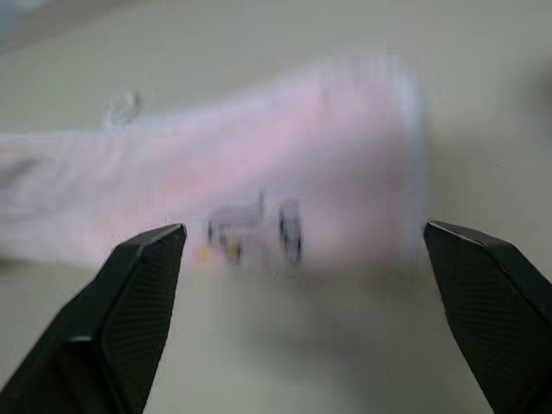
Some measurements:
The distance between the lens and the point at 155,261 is 78 mm.
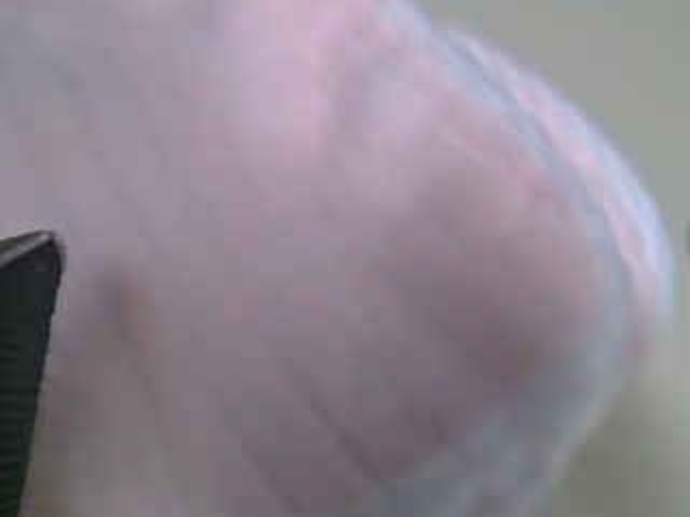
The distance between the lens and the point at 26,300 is 89 mm.
